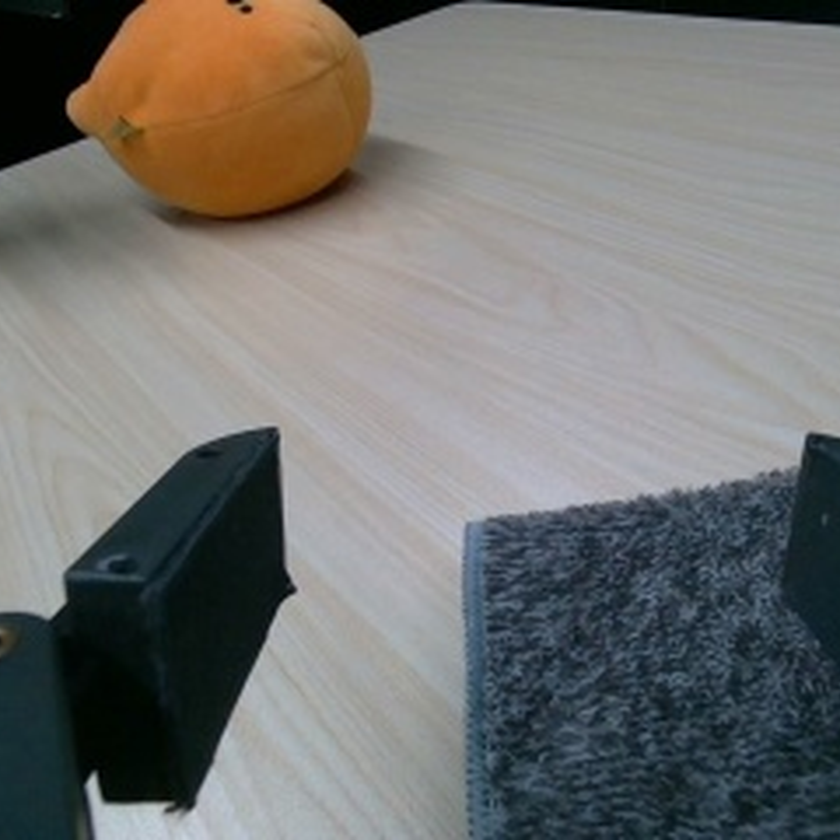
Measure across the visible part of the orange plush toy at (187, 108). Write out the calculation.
Physical span: about 15.2 cm
Endpoints: (68, 108), (369, 108)
Apparent span = 369 - 68 = 301 px
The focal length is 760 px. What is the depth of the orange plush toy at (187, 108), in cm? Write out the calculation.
Distance = focal length * physical span / apparent span = 760 * 15.2 / 301 = 38.4 cm
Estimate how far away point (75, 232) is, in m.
0.442
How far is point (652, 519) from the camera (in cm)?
18.2
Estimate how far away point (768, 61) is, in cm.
47.2
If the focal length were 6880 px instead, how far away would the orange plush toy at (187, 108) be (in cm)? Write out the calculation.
Distance = focal length * physical span / apparent span = 6880 * 15.2 / 301 = 347.4 cm
